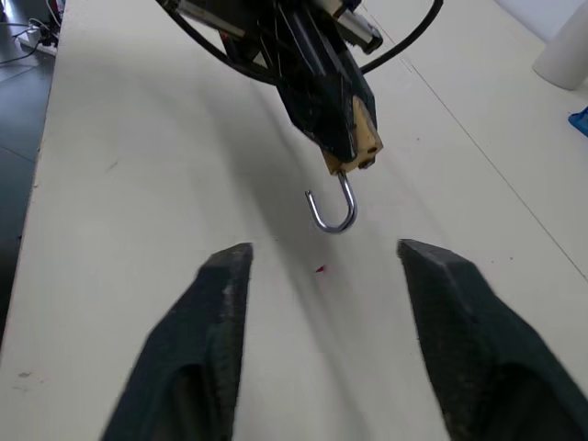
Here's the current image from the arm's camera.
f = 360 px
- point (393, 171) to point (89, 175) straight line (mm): 235
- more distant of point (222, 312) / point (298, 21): point (298, 21)
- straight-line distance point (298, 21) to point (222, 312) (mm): 125
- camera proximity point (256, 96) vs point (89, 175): point (89, 175)
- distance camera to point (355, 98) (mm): 143
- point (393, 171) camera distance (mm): 313
